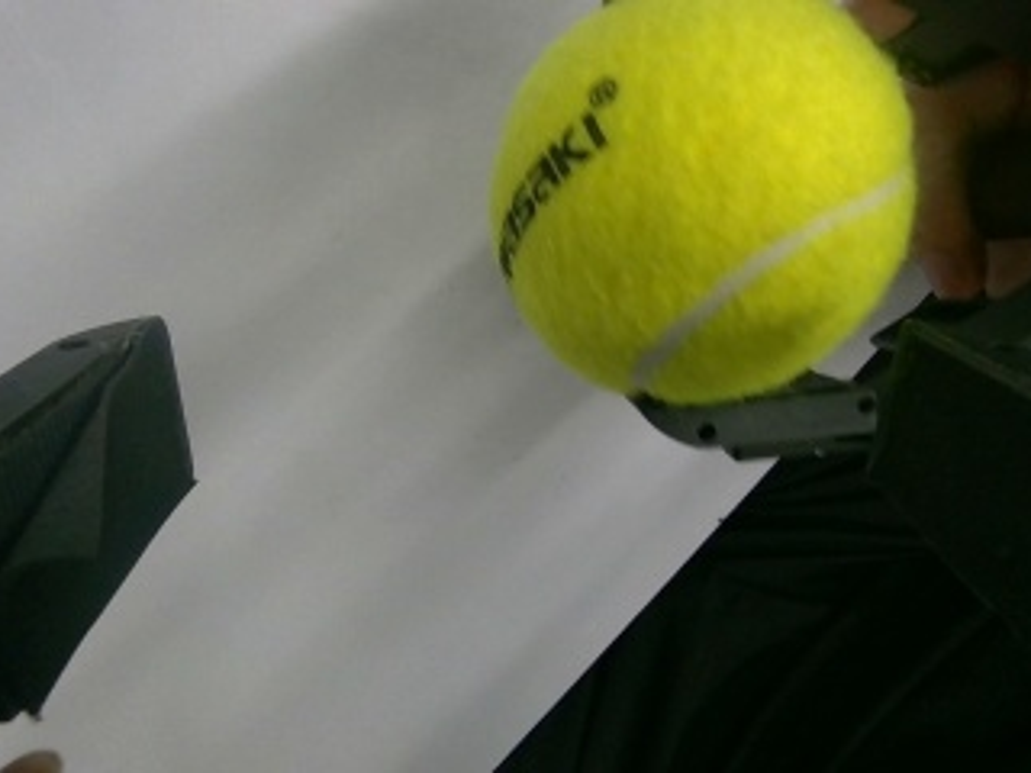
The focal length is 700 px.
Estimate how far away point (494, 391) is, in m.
0.193
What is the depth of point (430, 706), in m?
0.200
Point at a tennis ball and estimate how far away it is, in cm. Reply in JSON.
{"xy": [707, 188], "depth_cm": 8.7}
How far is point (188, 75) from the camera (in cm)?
15.2
